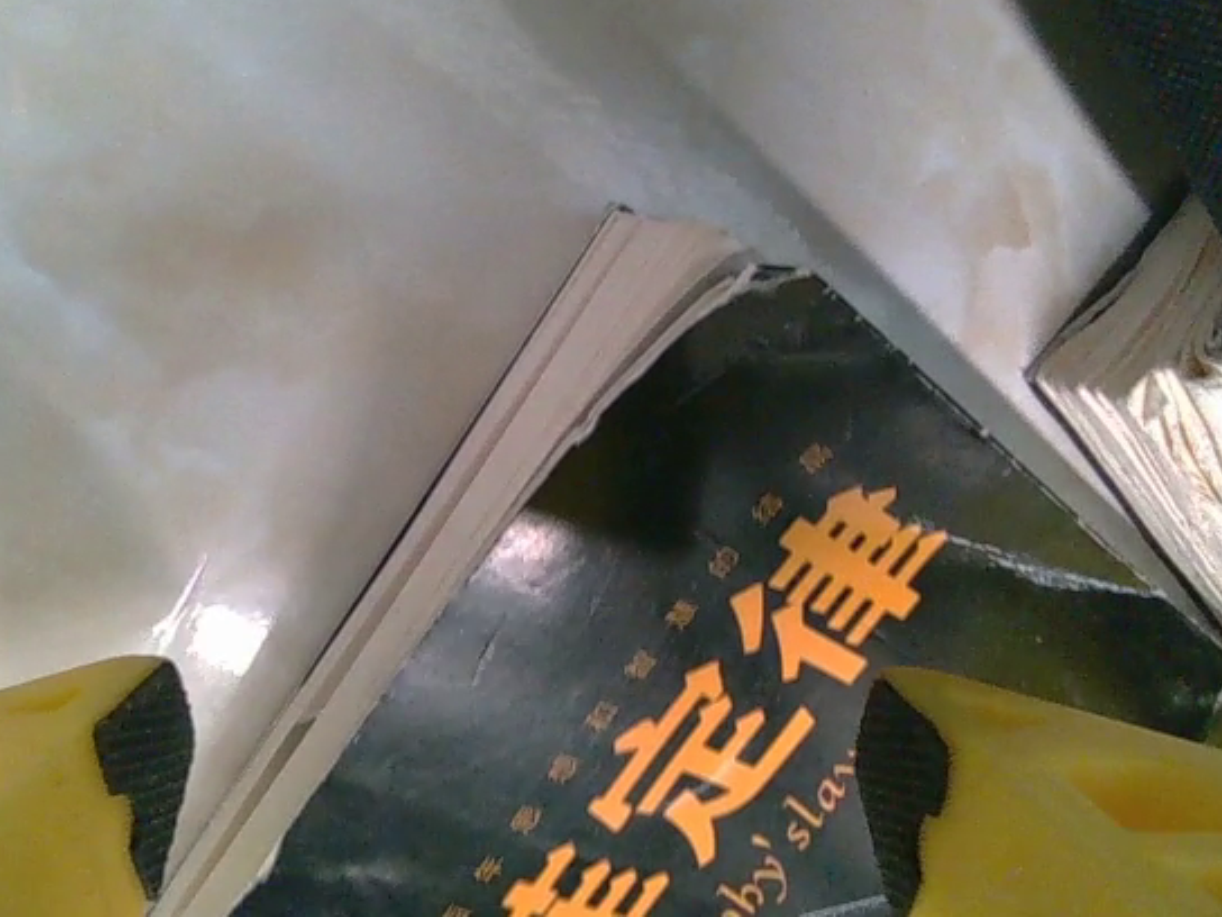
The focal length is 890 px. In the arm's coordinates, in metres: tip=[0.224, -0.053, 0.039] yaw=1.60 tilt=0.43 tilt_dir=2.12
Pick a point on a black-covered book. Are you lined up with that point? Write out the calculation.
Black-covered book: pixel (598, 727)
Going straight down, the gripper lands at: (492, 662)
Offset right in the image ≈ 0.013 m
Offset up in the image ≈ -0.011 m
Image right, in the arm's axes = (cos(yaw), sin(yaw)) = (cos(1.60), sin(1.60)) = (-0.029, 1.000)
Image up, in the arm's axes = (-sin(yaw), cos(yaw)) = (-1.000, -0.029)
Move = offset right * image right + offset up * image up = 0.013 * (-0.029, 1.000) + (-0.011) * (-1.000, -0.029) = (0.011, 0.013) m
Target = tip + move = (0.224, -0.053) + (0.011, 0.013) = (0.235, -0.040) m
Distance to move = sqrt(0.011^2 + 0.013^2) = 0.017 m
Lined up (within 0.02 m)? 0.017 < 0.02, so yes
